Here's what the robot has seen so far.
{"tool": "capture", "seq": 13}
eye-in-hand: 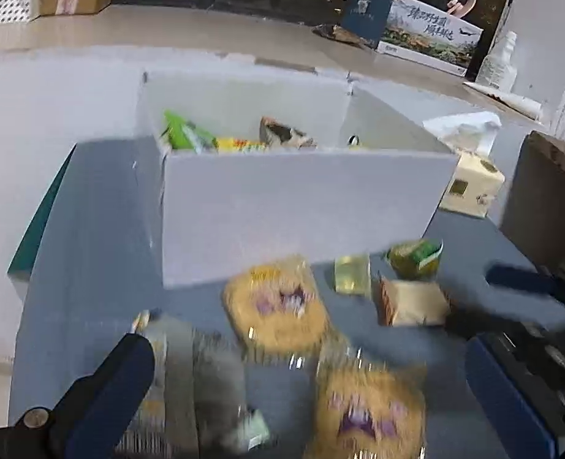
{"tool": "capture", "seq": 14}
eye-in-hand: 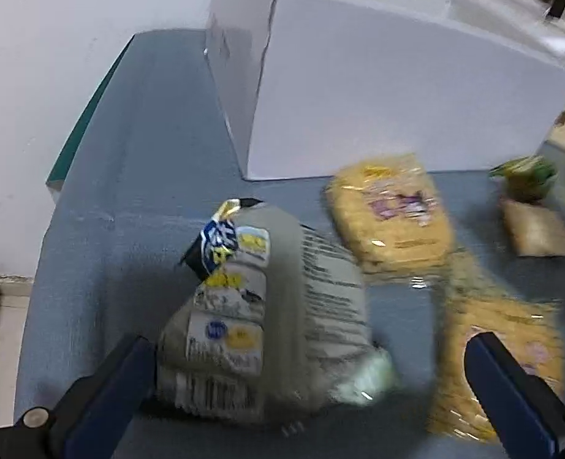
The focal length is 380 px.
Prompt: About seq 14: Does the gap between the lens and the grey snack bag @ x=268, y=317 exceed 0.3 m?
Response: No

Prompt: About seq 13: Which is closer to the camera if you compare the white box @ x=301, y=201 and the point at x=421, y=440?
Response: The point at x=421, y=440

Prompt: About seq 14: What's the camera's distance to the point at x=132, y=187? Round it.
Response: About 0.21 m

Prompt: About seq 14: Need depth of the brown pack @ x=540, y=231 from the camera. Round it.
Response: About 0.23 m

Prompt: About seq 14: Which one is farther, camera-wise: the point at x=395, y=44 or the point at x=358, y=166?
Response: The point at x=358, y=166

